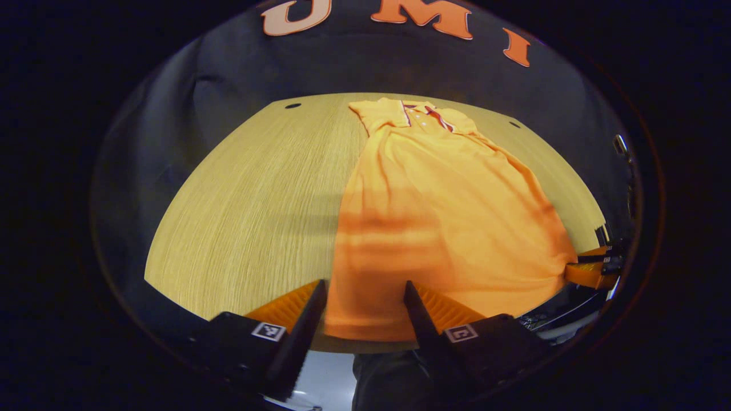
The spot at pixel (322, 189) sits 229 mm from the camera.
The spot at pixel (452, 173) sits 238 mm from the camera.
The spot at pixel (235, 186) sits 238 mm from the camera.
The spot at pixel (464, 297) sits 133 mm from the camera.
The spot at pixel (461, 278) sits 144 mm from the camera.
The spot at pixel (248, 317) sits 72 mm from the camera.
